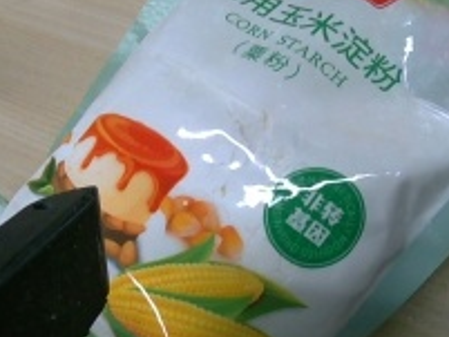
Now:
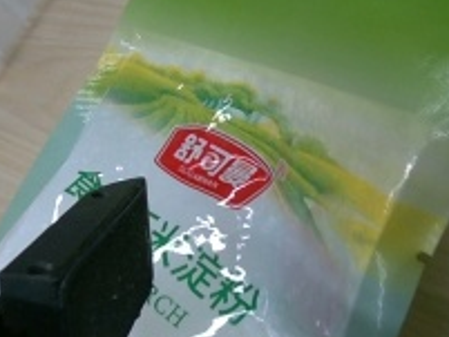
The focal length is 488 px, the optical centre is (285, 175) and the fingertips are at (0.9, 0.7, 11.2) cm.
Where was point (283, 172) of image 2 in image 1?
out of view
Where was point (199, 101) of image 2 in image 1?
out of view
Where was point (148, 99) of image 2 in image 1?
out of view
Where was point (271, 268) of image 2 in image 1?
[414, 50]
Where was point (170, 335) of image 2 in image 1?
[335, 91]
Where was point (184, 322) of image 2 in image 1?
[344, 84]
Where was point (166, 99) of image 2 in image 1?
out of view
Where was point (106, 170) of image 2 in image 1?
out of view
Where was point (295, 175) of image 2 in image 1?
out of view
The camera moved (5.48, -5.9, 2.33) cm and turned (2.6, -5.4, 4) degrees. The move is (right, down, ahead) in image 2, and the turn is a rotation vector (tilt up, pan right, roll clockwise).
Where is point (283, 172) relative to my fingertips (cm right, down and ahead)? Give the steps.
Same point in image 1: out of view, so can't triangulate
Estimated depth ≈ 13.4 cm
Right of the camera = (x − centre x) × depth ÷ focal length = (283 − 285) × 13.4 ÷ 488 = -0.1 cm
Down from the camera = (y − centre y) × depth ÷ focal length = (172 − 175) × 13.4 ÷ 488 = -0.1 cm
Offset = (right, down, depth) − fingertips = (-0.1, -0.1, 13.4) − (0.9, 0.7, 11.2) = (-1.0, -0.8, 2.2) cm
Between the fingers? no
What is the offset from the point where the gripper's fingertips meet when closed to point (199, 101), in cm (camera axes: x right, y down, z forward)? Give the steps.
Same point in image 1: out of view, so can't triangulate
Estimated depth ≈ 15.5 cm
Right of the camera = (x − centre x) × depth ÷ focal length = (199 − 285) × 15.5 ÷ 488 = -2.7 cm
Down from the camera = (y − centre y) × depth ÷ focal length = (101 − 175) × 15.5 ÷ 488 = -2.4 cm
Offset = (right, down, depth) − fingertips = (-2.7, -2.4, 15.5) − (0.9, 0.7, 11.2) = (-3.6, -3.1, 4.3) cm
Between the fingers? no
